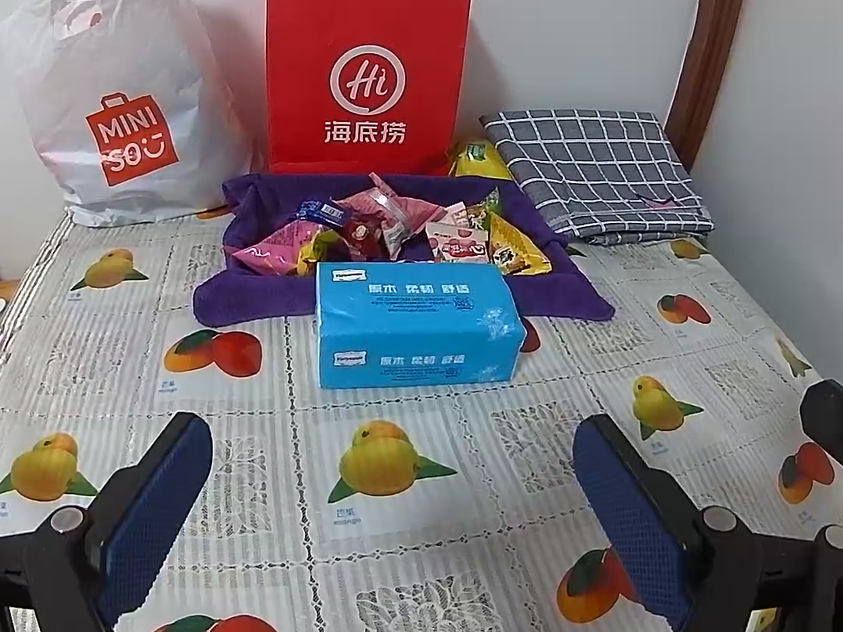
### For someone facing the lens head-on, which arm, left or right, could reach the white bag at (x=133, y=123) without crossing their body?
Right

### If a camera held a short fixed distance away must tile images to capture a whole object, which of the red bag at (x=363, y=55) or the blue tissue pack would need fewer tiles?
The blue tissue pack

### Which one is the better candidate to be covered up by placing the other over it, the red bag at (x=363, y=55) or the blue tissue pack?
The blue tissue pack

